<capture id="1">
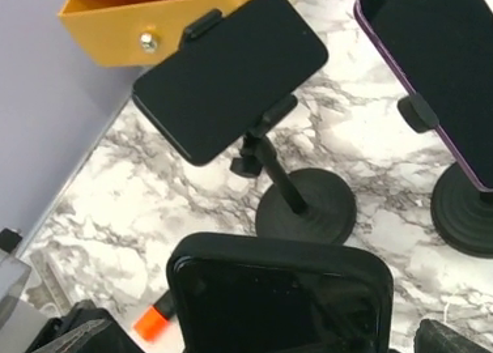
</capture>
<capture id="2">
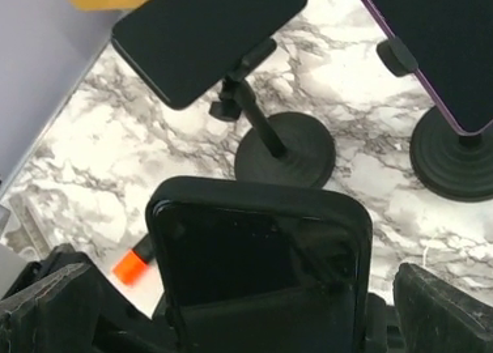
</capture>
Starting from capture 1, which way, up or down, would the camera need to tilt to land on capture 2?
down
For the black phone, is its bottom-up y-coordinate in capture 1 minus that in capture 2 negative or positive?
negative
